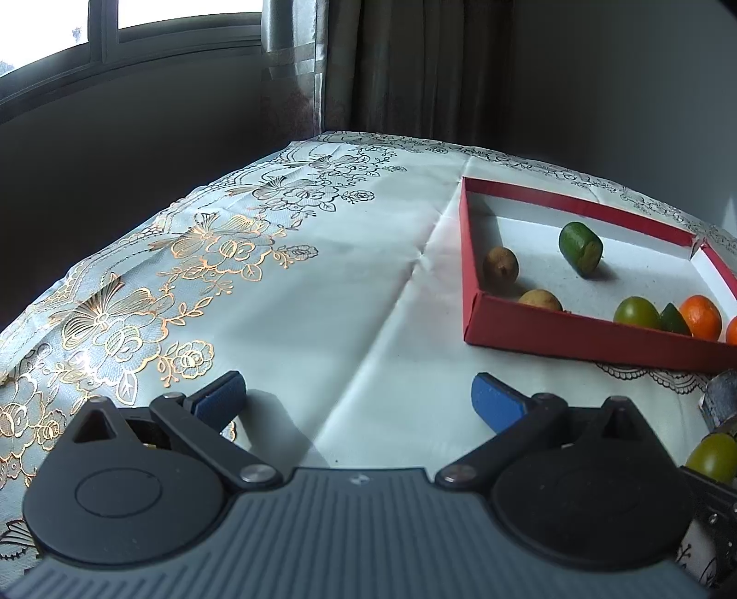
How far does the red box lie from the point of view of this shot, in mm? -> 142 millimeters
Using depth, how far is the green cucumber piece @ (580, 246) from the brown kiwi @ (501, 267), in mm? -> 82 millimeters
